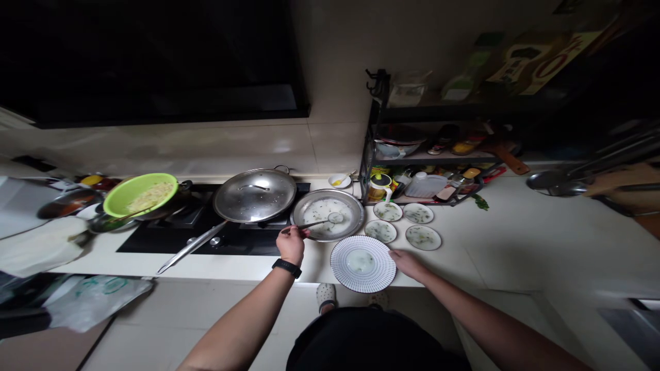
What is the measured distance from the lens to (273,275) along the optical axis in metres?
0.357

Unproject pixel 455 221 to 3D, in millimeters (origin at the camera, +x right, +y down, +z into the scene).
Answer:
(519, 191, 647)

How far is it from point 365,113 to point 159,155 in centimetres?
125.3

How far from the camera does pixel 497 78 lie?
1.101 ft

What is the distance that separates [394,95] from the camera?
1.214ft

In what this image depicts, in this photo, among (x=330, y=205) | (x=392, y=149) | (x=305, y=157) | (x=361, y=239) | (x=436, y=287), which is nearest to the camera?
(x=436, y=287)

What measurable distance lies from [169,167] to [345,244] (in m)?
1.138

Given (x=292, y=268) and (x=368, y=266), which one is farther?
(x=368, y=266)

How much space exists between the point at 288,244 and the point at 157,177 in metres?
0.762

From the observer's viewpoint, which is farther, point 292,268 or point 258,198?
point 258,198

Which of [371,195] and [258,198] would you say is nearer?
[258,198]

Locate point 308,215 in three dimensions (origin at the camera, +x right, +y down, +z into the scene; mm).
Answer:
(-87, 175, 707)

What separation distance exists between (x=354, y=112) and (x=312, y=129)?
0.566 m

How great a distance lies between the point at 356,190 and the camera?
80.2 cm

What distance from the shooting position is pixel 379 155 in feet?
1.626

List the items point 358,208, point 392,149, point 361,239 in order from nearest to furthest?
1. point 392,149
2. point 361,239
3. point 358,208

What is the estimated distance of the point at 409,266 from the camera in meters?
0.431

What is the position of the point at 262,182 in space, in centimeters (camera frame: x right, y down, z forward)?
(-26.4, -1.6, 63.8)

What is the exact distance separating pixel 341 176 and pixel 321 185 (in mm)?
118

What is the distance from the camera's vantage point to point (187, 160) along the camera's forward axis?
0.971 m

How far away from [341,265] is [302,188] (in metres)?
0.490

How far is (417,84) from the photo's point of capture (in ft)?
1.132

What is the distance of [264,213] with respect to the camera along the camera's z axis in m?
0.562
